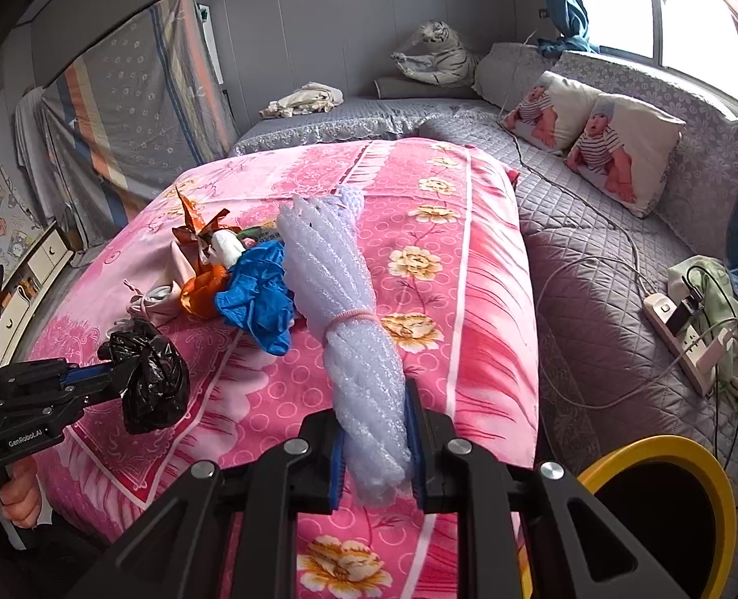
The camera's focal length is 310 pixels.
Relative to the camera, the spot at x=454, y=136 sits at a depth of 0.977 meters.
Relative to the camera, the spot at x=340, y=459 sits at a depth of 0.079 meters.
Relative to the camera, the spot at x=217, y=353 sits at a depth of 0.242 meters.
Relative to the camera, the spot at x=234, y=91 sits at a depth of 1.792 meters.
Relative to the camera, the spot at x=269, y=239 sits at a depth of 0.311 meters.
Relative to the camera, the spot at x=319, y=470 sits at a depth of 0.073 meters.
